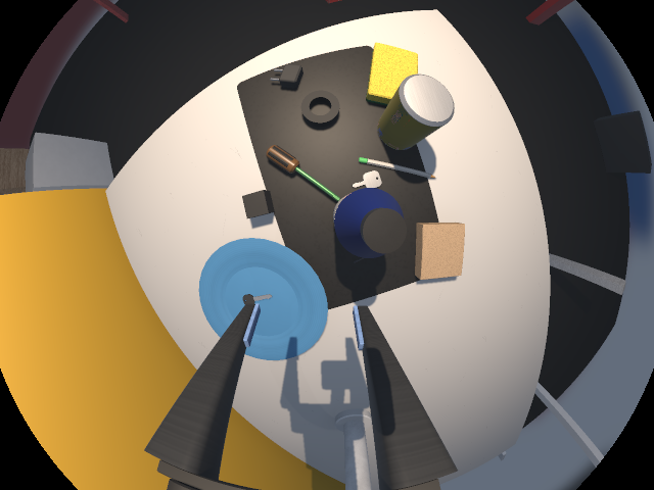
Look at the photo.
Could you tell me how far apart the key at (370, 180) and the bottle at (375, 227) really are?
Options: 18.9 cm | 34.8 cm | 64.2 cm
18.9 cm
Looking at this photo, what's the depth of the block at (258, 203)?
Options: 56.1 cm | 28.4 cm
28.4 cm
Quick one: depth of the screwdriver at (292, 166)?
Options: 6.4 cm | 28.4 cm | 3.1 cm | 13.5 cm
28.4 cm
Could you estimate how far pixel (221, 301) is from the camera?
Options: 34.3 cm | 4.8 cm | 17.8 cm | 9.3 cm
34.3 cm
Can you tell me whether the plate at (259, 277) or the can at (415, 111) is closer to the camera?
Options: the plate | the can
the can
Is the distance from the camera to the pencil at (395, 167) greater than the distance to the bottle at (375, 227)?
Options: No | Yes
Yes
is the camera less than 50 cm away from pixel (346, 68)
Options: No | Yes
Yes
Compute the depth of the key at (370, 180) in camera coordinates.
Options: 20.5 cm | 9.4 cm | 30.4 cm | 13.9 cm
30.4 cm
